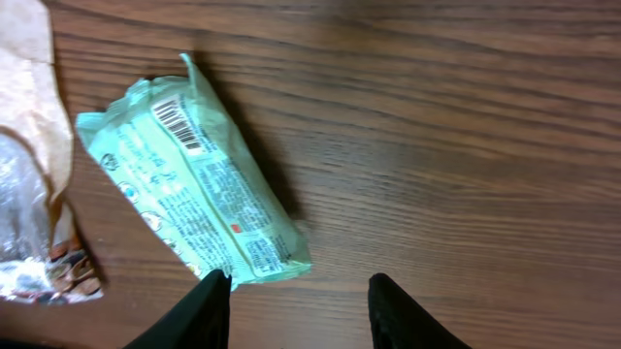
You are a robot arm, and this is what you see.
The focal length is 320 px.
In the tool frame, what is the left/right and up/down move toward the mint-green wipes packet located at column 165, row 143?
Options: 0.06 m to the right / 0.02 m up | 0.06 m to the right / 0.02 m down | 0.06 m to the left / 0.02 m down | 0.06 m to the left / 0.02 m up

0.06 m to the left / 0.02 m up

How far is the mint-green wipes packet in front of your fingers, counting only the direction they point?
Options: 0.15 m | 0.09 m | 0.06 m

0.06 m

